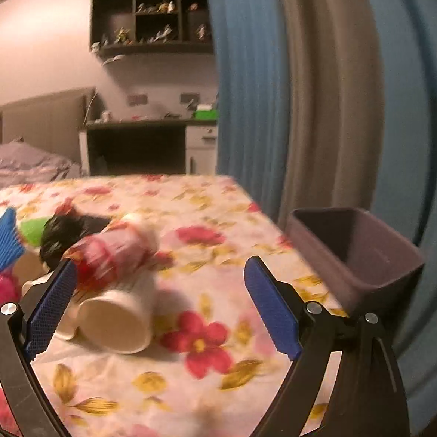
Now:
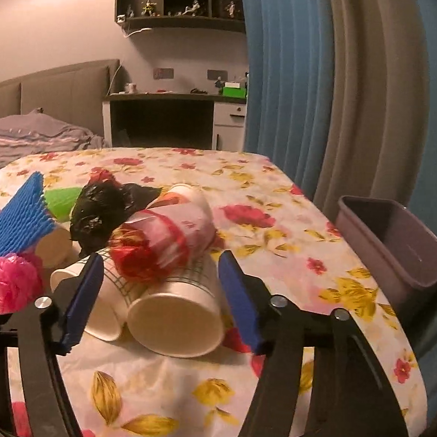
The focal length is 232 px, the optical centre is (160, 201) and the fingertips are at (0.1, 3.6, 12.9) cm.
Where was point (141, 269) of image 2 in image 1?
[84, 282]
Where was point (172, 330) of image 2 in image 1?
[113, 331]
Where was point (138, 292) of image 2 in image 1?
[86, 300]
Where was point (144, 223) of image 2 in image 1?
[86, 245]
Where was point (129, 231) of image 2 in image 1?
[74, 252]
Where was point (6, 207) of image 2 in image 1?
out of view
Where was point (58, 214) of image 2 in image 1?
[33, 240]
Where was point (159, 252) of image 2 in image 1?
[94, 268]
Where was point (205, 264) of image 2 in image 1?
[139, 278]
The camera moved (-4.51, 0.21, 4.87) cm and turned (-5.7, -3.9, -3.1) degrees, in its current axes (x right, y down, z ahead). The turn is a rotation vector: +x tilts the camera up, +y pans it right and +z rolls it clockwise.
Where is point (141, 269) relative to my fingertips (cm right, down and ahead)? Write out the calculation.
Match in image 1: (84, 282)
Lens distortion: too large to triangulate
Depth ≈ 14.4 cm
Right of the camera ≈ -1.2 cm
Down from the camera ≈ 4.4 cm
Offset = (right, down, depth) - fingertips = (-1.2, 4.4, 14.4) - (0.1, 3.6, 12.9) = (-1.3, 0.8, 1.5) cm
Is that point where the fingertips would close? maybe
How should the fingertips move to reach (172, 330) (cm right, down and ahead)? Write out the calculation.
Match in image 1: (113, 331)
Lens distortion: too large to triangulate
Depth ≈ 14.4 cm
Right of the camera ≈ 0.8 cm
Down from the camera ≈ 9.0 cm
Offset = (right, down, depth) - fingertips = (0.8, 9.0, 14.4) - (0.1, 3.6, 12.9) = (0.7, 5.4, 1.5) cm
Is that point where the fingertips would close? no
